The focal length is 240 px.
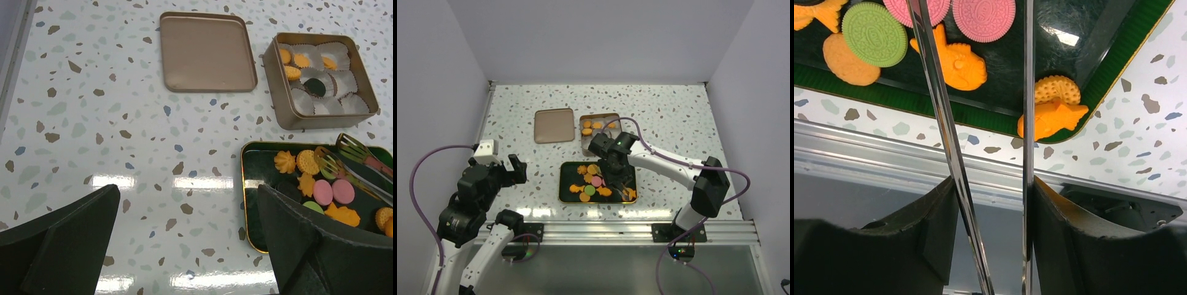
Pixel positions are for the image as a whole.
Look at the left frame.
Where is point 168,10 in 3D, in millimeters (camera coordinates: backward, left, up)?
(-504, 68, 296)

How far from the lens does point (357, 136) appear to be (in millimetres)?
490

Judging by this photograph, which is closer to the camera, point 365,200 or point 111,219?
point 111,219

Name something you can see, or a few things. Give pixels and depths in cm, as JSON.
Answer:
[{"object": "cookies", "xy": [323, 192], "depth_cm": 41.3}, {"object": "dark round", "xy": [316, 86], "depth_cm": 49.2}, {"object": "speckled table", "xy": [122, 123], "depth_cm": 40.7}, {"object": "dark tray", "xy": [258, 169], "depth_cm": 42.3}, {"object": "tin", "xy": [273, 86], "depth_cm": 46.9}]

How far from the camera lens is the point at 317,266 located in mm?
75

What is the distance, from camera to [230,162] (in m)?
0.420

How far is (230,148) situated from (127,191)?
0.187 meters

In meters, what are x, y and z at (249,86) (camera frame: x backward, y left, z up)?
(-0.478, -0.097, 0.125)

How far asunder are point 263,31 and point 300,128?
9.56 inches

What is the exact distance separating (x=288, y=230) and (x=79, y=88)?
42.4cm

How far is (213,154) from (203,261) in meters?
0.172

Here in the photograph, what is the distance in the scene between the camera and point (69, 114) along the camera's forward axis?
39.5cm

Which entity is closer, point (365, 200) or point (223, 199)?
point (223, 199)

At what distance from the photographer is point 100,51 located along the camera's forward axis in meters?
0.443

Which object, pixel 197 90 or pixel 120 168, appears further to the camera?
pixel 197 90

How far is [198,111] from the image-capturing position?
0.441 metres

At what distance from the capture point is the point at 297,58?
50.0 cm

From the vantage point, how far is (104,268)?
0.335 m
